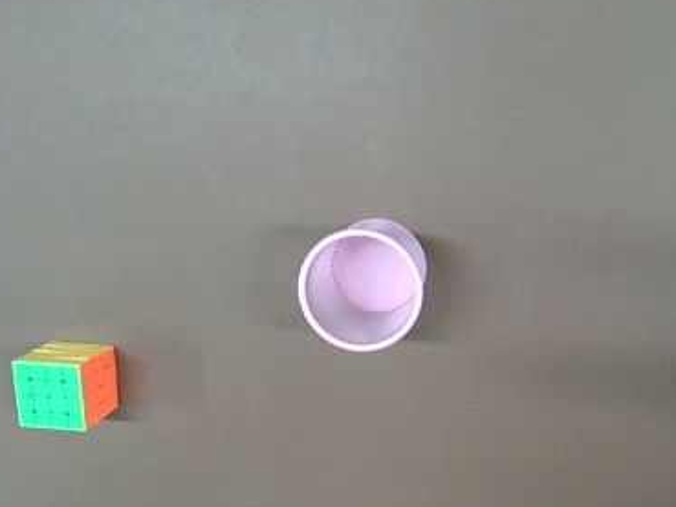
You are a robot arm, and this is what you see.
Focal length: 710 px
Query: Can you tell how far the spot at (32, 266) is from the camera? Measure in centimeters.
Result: 66.7
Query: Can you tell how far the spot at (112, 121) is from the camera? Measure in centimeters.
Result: 63.0
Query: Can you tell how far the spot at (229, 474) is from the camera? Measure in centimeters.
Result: 66.5
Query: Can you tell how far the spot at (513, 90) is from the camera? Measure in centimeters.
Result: 56.2
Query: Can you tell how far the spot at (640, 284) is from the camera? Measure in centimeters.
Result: 56.4
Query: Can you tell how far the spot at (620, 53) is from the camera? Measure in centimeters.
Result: 54.2
